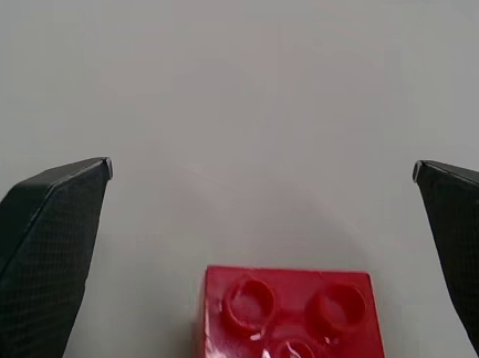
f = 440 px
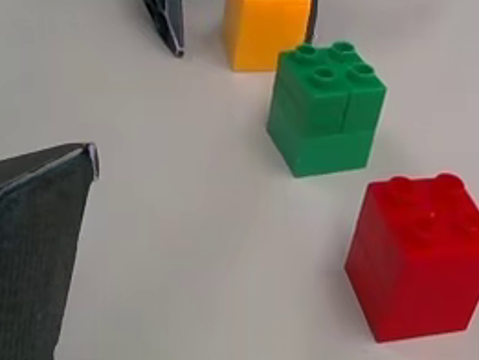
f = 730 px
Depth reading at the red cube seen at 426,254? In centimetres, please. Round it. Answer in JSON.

{"answer_cm": 19}

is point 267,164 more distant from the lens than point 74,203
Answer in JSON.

{"answer": true}

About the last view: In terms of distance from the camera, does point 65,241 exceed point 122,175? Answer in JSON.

{"answer": false}

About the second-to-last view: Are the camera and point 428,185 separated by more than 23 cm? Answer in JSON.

{"answer": false}

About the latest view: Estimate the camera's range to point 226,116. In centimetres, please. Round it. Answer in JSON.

{"answer_cm": 29}

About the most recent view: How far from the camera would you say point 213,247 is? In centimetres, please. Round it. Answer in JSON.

{"answer_cm": 24}

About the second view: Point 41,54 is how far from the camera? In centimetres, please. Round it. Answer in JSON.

{"answer_cm": 31}

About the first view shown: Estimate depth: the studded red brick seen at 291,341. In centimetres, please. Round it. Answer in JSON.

{"answer_cm": 9}

